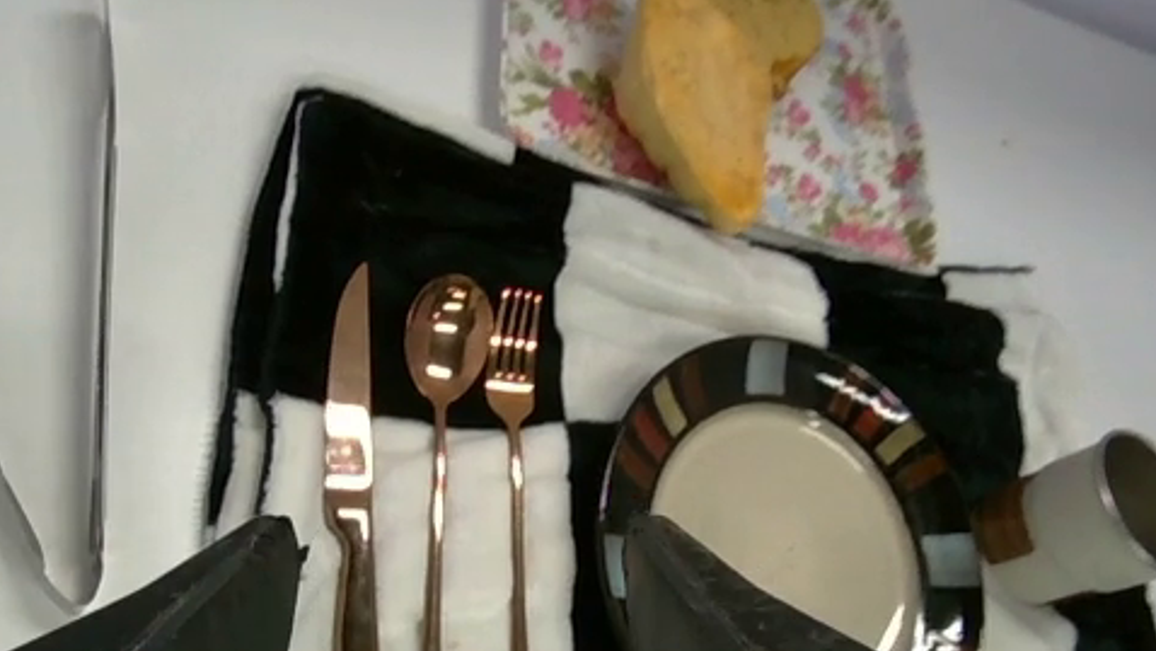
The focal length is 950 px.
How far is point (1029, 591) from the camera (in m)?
0.501
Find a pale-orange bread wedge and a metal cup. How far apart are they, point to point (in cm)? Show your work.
Pale-orange bread wedge: pixel (692, 83), depth ≈ 48.6 cm
Metal cup: pixel (1106, 519), depth ≈ 45.0 cm
Gap in the image plane ≈ 29.2 cm
Depth gap = 48.6 - 45.0 = 3.6 cm
Total distance = √(gap in the image plane² + depth gap²) = √(29.2² + 3.6²) = 29.4 cm
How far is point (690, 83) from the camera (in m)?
0.486
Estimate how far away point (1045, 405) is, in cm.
56.8
